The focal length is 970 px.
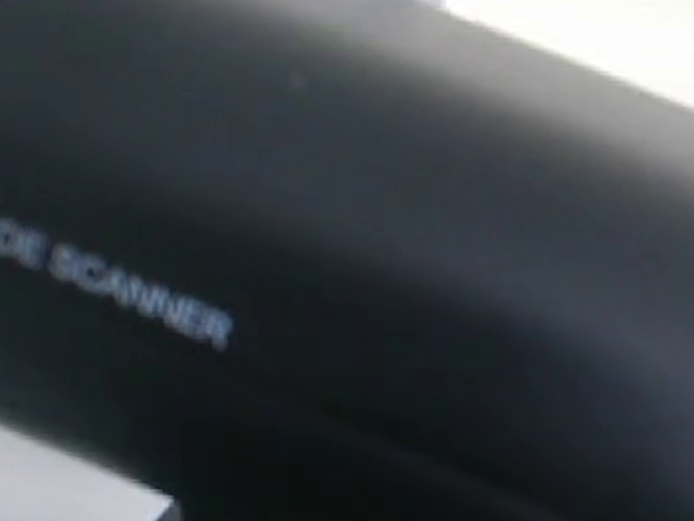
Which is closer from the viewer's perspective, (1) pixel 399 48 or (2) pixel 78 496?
(1) pixel 399 48

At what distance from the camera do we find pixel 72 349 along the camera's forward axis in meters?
0.063

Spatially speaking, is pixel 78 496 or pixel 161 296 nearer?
pixel 161 296

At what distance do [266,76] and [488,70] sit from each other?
0.053 feet

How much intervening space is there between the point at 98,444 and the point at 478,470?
27 mm

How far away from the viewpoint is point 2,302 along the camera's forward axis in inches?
2.46

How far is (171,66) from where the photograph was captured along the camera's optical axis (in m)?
0.062

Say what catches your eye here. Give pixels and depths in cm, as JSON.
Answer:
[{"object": "barcode scanner", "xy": [346, 317], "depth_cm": 5.9}]

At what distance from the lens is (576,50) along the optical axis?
0.664 ft

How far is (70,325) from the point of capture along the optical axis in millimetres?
62

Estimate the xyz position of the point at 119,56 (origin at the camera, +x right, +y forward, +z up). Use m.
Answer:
(-0.014, 0.062, 0.013)

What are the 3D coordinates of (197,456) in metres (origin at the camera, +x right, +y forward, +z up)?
(-0.010, 0.065, -0.013)

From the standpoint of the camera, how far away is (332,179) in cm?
6.0

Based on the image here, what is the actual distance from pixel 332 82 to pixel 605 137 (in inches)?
0.73

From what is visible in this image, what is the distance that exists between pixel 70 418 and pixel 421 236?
0.089 ft

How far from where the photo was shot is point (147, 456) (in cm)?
6.6

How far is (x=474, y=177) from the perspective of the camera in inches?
2.39
